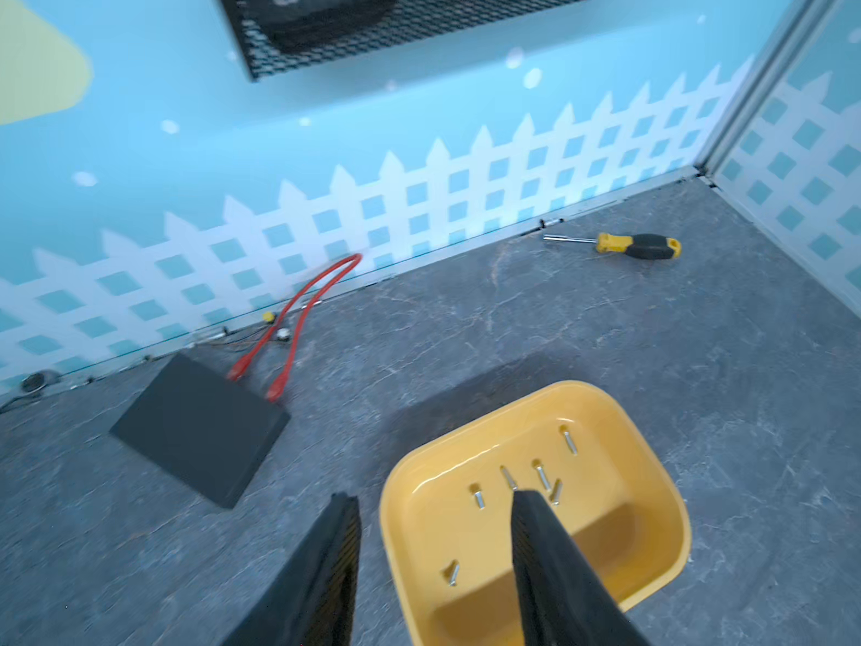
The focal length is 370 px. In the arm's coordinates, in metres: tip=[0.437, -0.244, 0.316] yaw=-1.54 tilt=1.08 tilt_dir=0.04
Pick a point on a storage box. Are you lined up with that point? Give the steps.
Storage box: at (655, 479)
Where the gripper would land if lowered vertically: (440, 562)
Offset right in the image ≈ 0.197 m
Offset up in the image ≈ 0.056 m
Image right, in the arm's axes = (cos(yaw), sin(yaw)) = (cos(-1.54), sin(-1.54)) = (0.031, -1.000)
Image up, in the arm's axes = (-sin(yaw), cos(yaw)) = (1.000, 0.031)
Move = offset right × image right + offset up × image up = 0.197 × (0.031, -1.000) + 0.056 × (1.000, 0.031) = (0.062, -0.195) m
Target = tip + move = (0.437, -0.244) + (0.062, -0.195) = (0.499, -0.439) m
Distance to move = √(0.062² + (-0.195)²) = 0.205 m
Lined up (within 0.02 m)? 0.205 ≥ 0.02, so no
